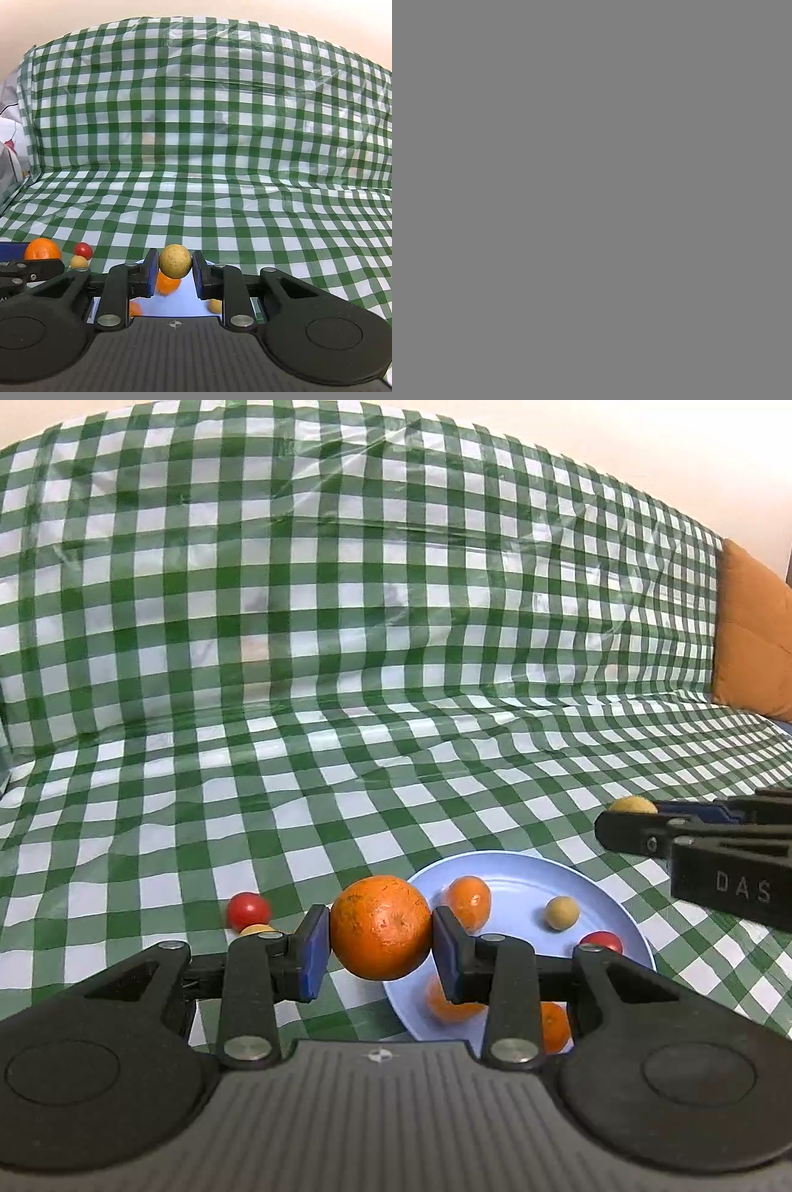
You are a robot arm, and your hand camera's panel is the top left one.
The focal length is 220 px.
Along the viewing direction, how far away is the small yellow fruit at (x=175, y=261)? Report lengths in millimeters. 130 mm
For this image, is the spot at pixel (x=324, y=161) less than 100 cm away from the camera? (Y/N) Y
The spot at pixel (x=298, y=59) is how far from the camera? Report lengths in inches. 19.5 in
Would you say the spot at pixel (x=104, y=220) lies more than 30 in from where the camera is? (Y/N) N
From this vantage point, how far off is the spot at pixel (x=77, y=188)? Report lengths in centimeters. 50.9 cm
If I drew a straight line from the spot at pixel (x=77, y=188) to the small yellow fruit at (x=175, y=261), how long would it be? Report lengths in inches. 18.8 in
